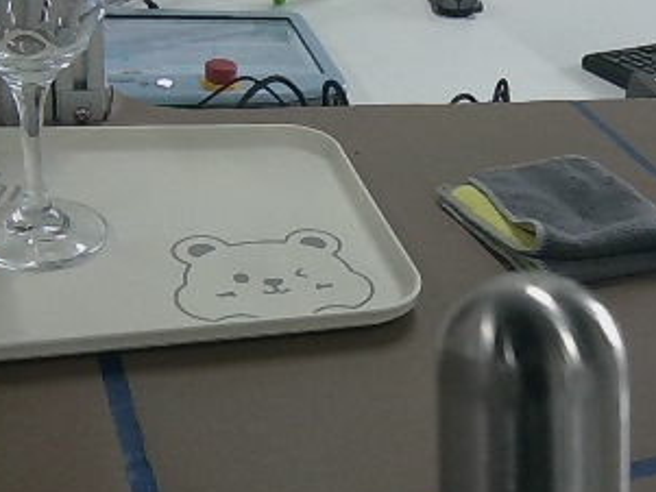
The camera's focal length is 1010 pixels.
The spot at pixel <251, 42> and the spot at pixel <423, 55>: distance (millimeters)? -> 215 millimeters
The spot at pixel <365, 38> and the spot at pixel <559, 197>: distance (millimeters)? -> 632 millimeters
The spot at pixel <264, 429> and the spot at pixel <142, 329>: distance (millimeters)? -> 90 millimeters
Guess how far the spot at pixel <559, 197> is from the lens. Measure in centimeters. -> 63.9 centimeters
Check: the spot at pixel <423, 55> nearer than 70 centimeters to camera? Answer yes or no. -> no
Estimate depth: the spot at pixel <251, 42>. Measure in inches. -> 43.4 inches
